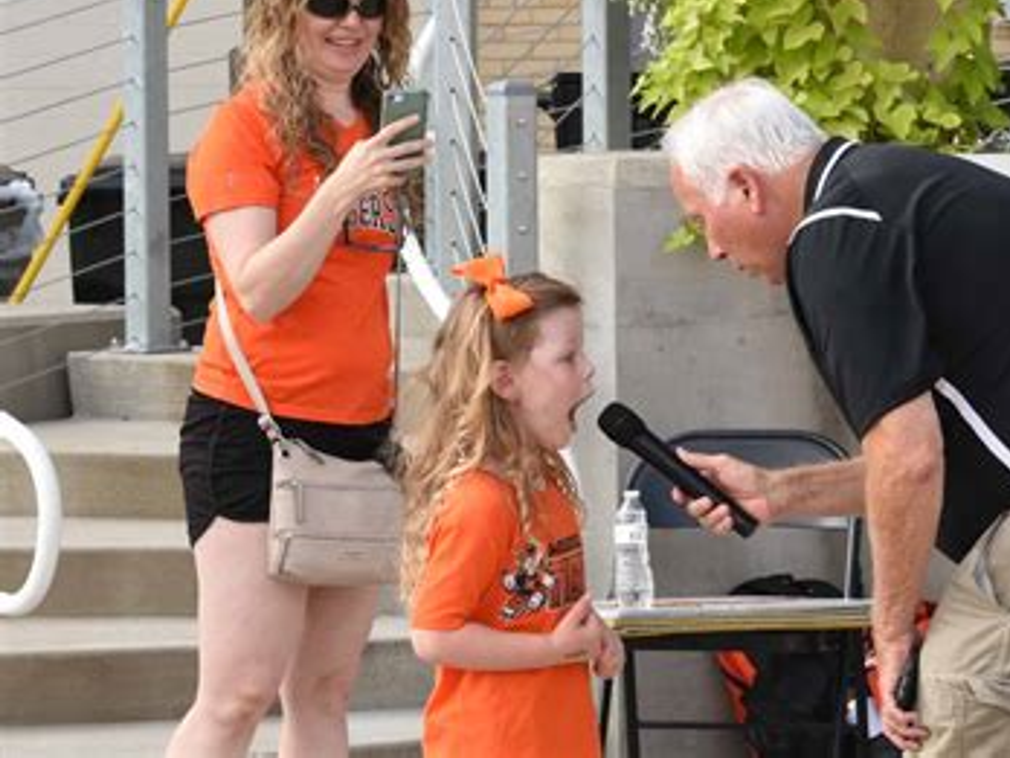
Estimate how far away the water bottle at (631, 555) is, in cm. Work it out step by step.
Endpoints: (632, 489), (634, 606)
True size: about 22.4 cm
Apparent size = sqrt((634 - 632)^2 + (606 - 489)^2) = 117 px
Focal length: about 5260 px
Distance = focal length * true size / apparent size = 5260 * 22.4 / 117 = 1007.0 cm
